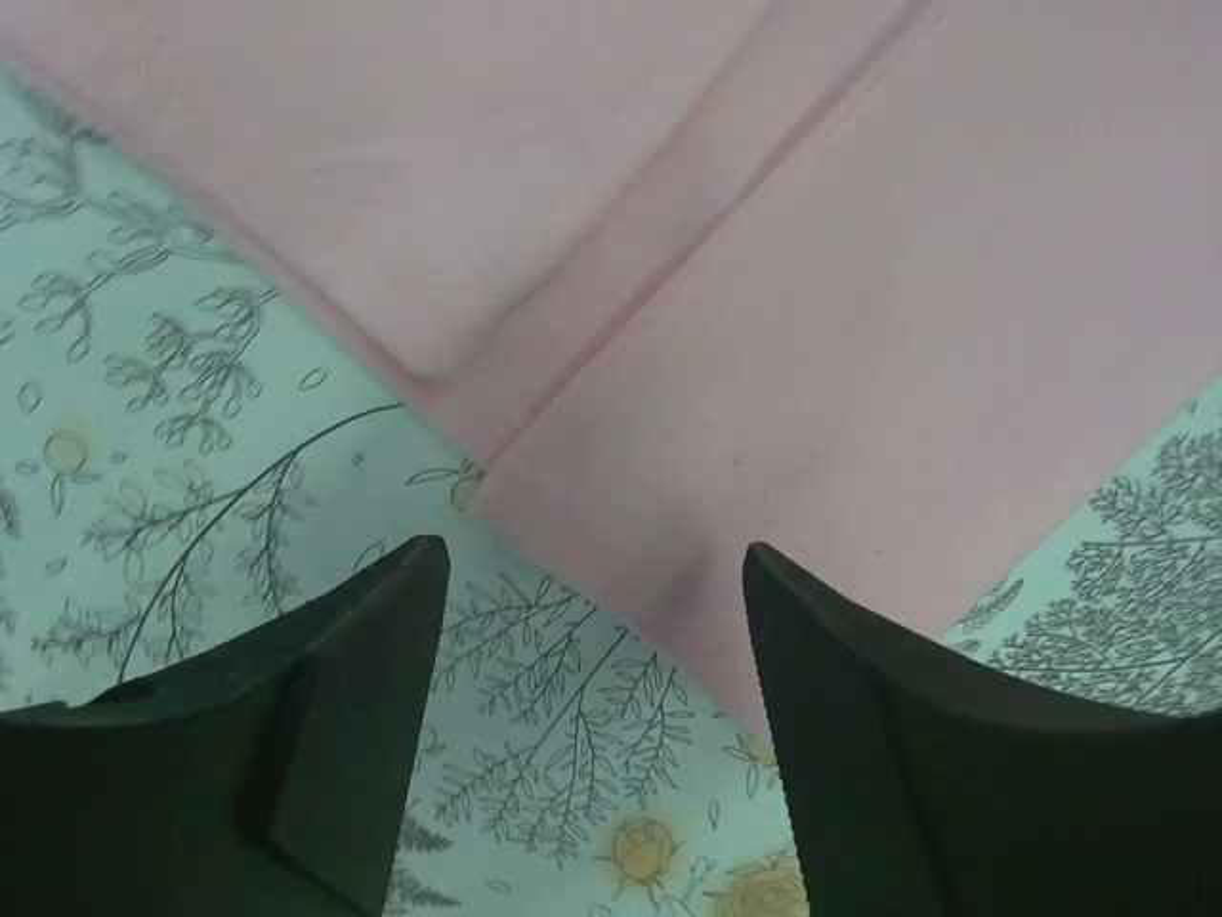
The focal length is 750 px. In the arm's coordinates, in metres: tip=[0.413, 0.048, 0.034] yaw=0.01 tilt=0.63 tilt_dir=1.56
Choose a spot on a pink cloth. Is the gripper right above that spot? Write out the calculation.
Pink cloth: pixel (902, 291)
Spot straight below the gripper: (589, 520)
Error right in the image ≈ 0.067 m
Error up in the image ≈ 0.051 m
Image right, in the arm's axes = (cos(yaw), sin(yaw)) = (cos(0.01), sin(0.01)) = (1.000, 0.010)
Image up, in the arm's axes = (-sin(yaw), cos(yaw)) = (-0.010, 1.000)
Move = error right · image right + error up · image up = 0.067 · (1.000, 0.010) + 0.051 · (-0.010, 1.000) = (0.066, 0.052) m
Goal = tip + move = (0.413, 0.048) + (0.066, 0.052) = (0.479, 0.100) m
Distance to move = √(0.066² + 0.052²) = 0.084 m
Lined up (within 0.02 m)? 0.084 ≥ 0.02, so no
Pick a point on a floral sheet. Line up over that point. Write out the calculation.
Floral sheet: pixel (205, 467)
Spot straight below the gripper: (589, 520)
Error right in the image ≈ -0.085 m
Error up in the image ≈ 0.013 m
Image right, in the arm's axes = (cos(yaw), sin(yaw)) = (cos(0.01), sin(0.01)) = (1.000, 0.010)
Image up, in the arm's axes = (-sin(yaw), cos(yaw)) = (-0.010, 1.000)
Move = error right · image right + error up · image up = -0.085 · (1.000, 0.010) + 0.013 · (-0.010, 1.000) = (-0.085, 0.012) m
Goal = tip + move = (0.413, 0.048) + (-0.085, 0.012) = (0.328, 0.060) m
Distance to move = √((-0.085)² + 0.012²) = 0.086 m
Lined up before the move (within 0.02 m)? 0.086 ≥ 0.02, so no
